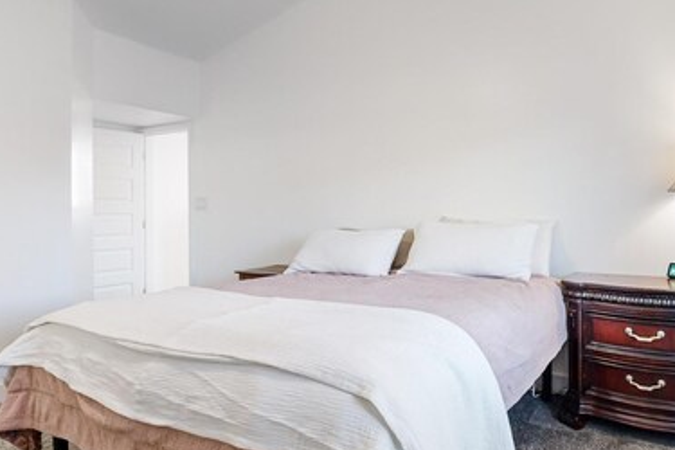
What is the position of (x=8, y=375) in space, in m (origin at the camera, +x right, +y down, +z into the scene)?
(-1.26, 0.57, 2.03)

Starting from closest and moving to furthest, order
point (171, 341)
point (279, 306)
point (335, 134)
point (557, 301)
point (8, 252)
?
point (171, 341), point (279, 306), point (557, 301), point (8, 252), point (335, 134)

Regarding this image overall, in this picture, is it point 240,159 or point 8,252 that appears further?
point 240,159

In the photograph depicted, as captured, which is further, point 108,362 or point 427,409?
point 108,362

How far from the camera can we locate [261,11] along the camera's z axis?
3944mm

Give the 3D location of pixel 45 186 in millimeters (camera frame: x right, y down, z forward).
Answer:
(-1835, -250, 3299)

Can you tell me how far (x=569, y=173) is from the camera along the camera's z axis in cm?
298

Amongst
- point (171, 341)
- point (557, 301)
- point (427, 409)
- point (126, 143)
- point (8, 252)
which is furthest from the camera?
point (126, 143)

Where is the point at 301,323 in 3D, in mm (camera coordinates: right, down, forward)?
(-109, 307, 1612)

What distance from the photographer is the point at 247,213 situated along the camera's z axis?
428 centimetres

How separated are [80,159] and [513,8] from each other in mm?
3046

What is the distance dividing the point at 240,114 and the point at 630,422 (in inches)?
138

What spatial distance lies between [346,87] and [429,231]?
139cm

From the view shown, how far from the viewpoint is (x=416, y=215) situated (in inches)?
136

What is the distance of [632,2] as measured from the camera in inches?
110

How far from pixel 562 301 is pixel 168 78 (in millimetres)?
3488

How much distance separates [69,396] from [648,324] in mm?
2430

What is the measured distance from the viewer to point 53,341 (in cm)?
189

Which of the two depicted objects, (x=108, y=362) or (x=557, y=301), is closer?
(x=108, y=362)

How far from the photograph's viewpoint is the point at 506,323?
1.93 m

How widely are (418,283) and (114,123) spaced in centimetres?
370

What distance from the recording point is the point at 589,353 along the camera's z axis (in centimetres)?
245

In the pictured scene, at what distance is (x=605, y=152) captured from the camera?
2.88 m
